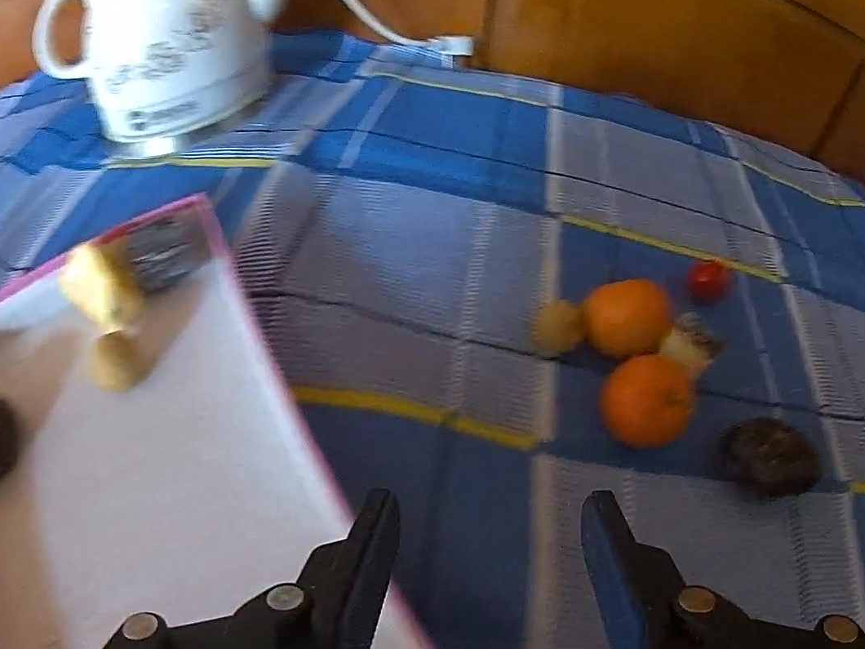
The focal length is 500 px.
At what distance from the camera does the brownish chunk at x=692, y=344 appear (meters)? 0.218
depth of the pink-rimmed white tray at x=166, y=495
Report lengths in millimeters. 164
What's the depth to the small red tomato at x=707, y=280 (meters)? 0.268
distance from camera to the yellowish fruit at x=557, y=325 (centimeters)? 22.6
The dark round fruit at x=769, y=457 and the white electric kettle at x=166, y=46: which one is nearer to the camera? dark round fruit
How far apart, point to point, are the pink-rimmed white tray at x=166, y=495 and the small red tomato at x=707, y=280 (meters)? 0.293
